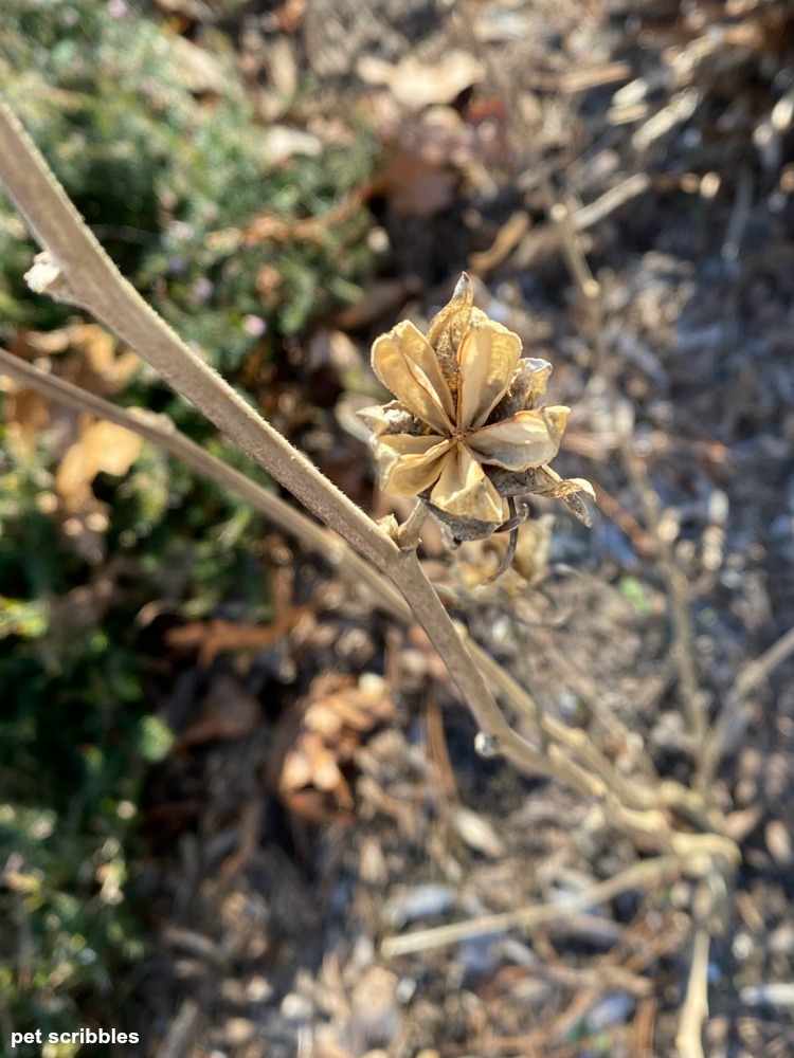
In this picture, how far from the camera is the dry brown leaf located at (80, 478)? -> The camera is 37.0cm from the dry brown leaf located at (80, 478).
